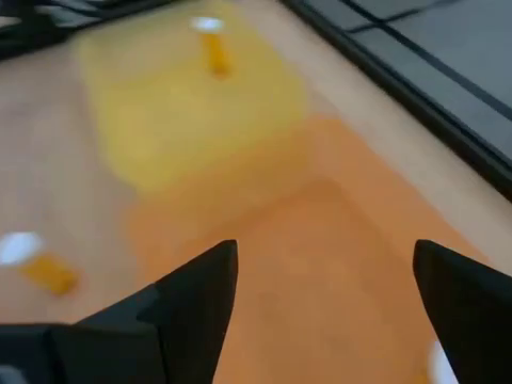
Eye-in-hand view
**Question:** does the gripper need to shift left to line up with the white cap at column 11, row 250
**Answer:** yes

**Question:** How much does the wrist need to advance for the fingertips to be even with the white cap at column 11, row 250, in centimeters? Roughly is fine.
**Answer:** 11 cm or so.

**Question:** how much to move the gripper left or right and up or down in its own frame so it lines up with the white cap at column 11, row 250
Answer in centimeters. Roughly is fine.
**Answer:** You'd move 21 cm to the left and 6 cm down.

